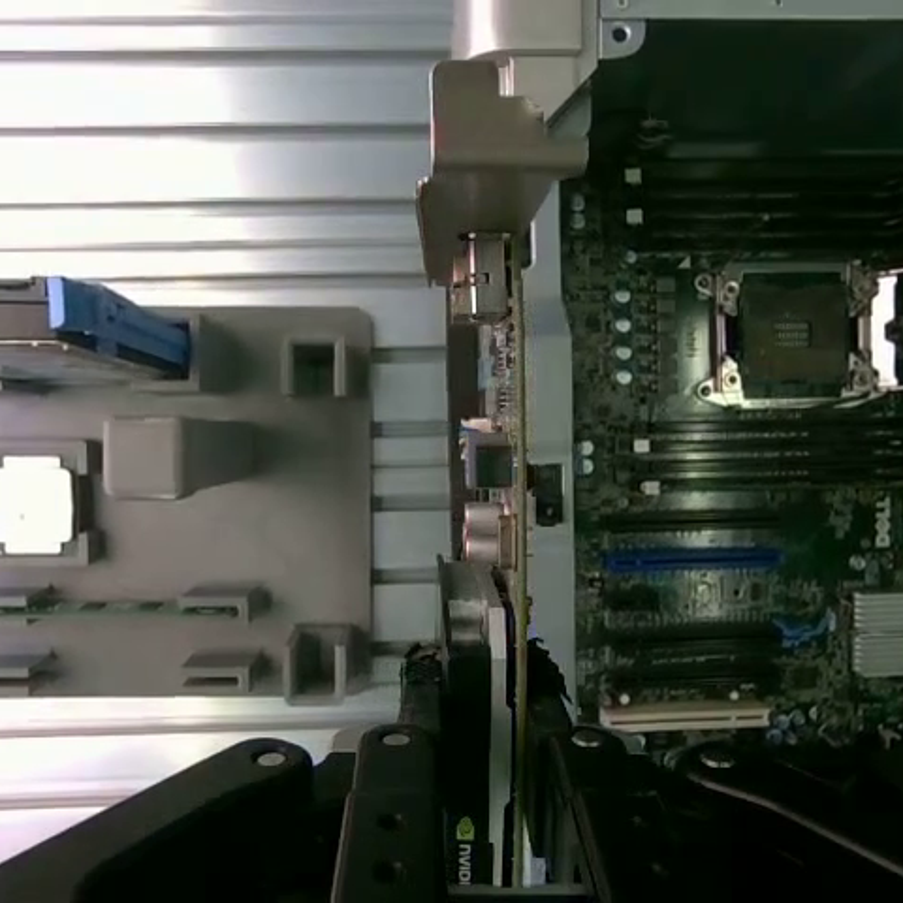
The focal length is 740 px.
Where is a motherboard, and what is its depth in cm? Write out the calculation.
Position in the image: (811, 377)
Endpoints: (804, 160), (804, 740)
Span in pixels = 740 − 160 = 580 px
Real span ≈ 30.5 cm
Depth = focal length × real span ÷ span in pixels = 740 × 30.5 ÷ 580 = 38.9 cm
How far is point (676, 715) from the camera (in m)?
0.380
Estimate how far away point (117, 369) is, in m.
0.315
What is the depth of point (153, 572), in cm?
39.3
